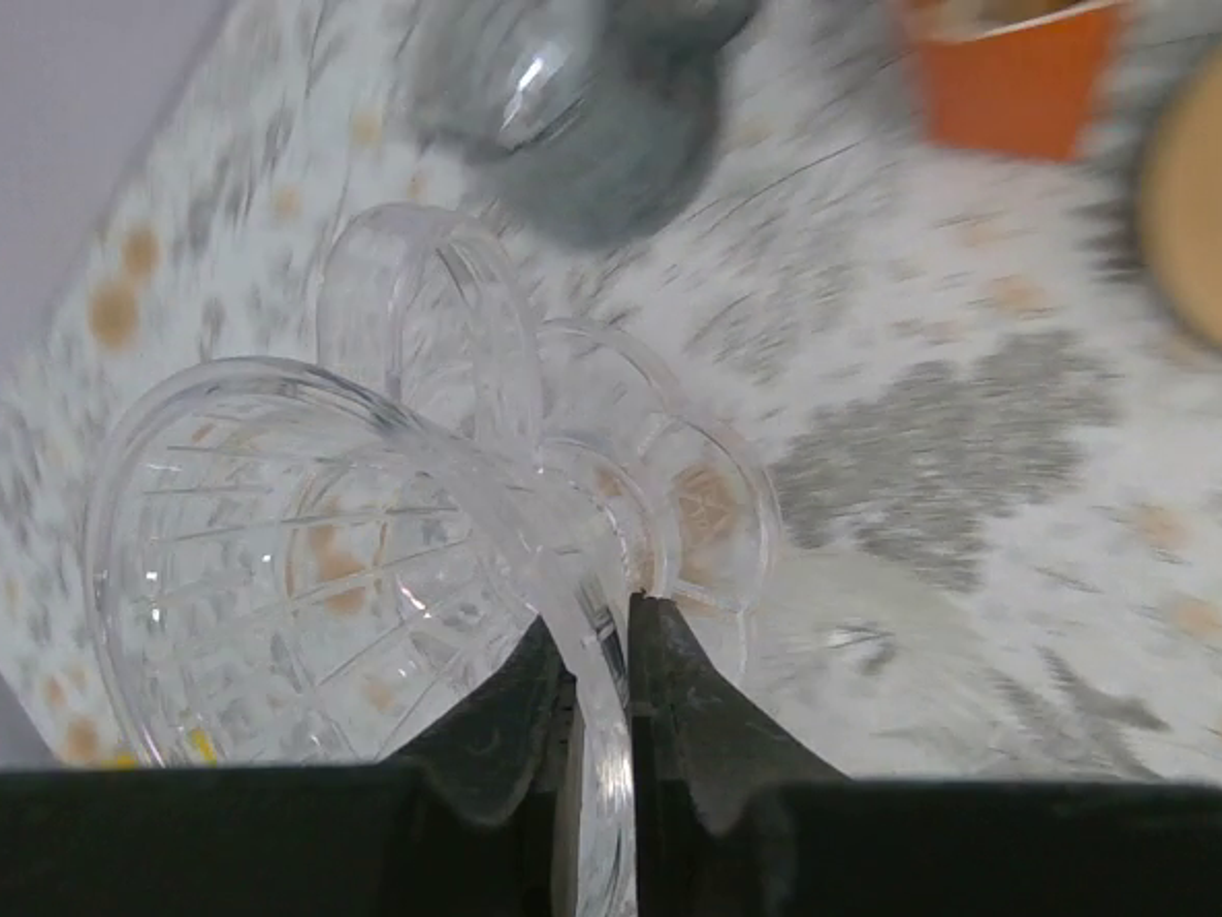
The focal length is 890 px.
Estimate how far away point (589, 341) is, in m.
0.387
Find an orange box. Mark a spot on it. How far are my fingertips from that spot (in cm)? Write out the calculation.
Where the fingertips would meet: at (620, 617), depth ≈ 14.9 cm
Orange box: at (1004, 81), depth ≈ 24.5 cm
Forward = object depth − fingertip depth = 24.5 − 14.9 = 9.6 cm
Right of the fingertips ≈ 10.5 cm
Down from the fingertips ≈ -13.7 cm
Straight-line distance = √(forward² + right² + down²) = √(9.6² + 10.5² + (-13.7)²) = 19.8 cm
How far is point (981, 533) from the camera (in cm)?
33.3
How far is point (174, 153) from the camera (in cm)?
47.2
